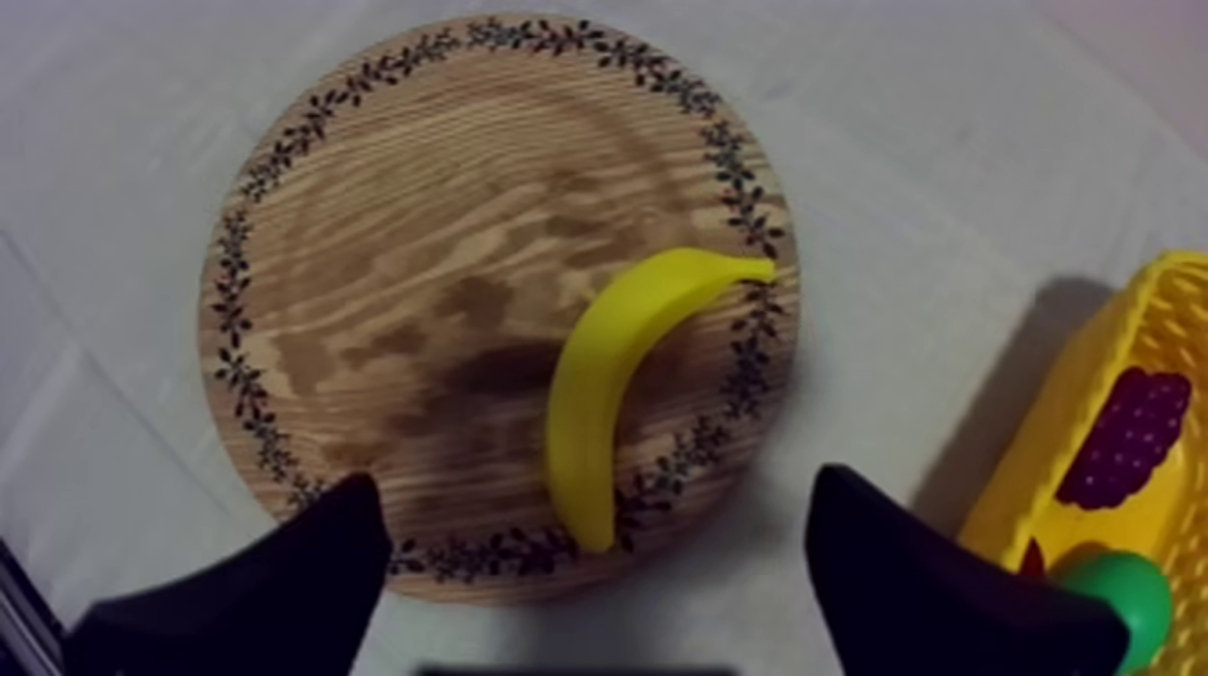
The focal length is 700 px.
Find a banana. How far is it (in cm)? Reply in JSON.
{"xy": [682, 277], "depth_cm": 29.7}
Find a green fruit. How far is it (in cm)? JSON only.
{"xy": [1117, 576], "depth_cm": 25.6}
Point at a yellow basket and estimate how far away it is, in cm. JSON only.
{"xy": [1003, 522], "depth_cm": 23.0}
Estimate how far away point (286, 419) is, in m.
0.307
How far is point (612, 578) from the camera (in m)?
0.299
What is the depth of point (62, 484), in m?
0.299
